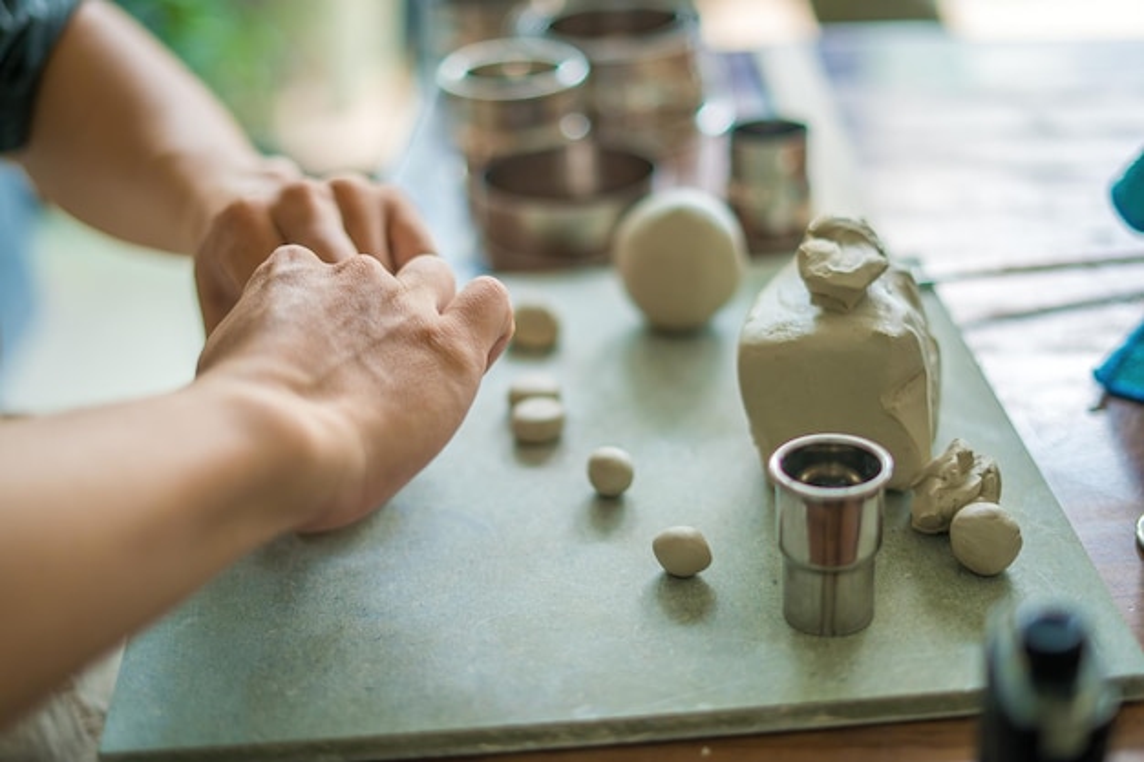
**Question:** Which is the more faraway one, the spot at column 591, row 251 or the pale clay chunk at pixel column 841, row 351?
a: the spot at column 591, row 251
b: the pale clay chunk at pixel column 841, row 351
**Answer:** a

**Question:** Tell me the distance from the camera to the small clay ball at pixel column 680, row 256.
a: 945 millimetres
b: 203 millimetres
c: 438 millimetres
**Answer:** a

**Question:** How far away does the metal cylinder at pixel column 828, row 529 sit from the point where this was shot?
a: 687 millimetres
b: 450 millimetres
c: 295 millimetres
d: 1048 millimetres
**Answer:** a

**Question:** Find the depth of the spot at column 410, row 609.
a: 198 millimetres
b: 384 millimetres
c: 1445 millimetres
d: 745 millimetres
**Answer:** d

**Question:** What's the z-distance of the spot at column 194, row 194 from the camera?
a: 3451 millimetres
b: 1810 millimetres
c: 498 millimetres
d: 950 millimetres
**Answer:** d

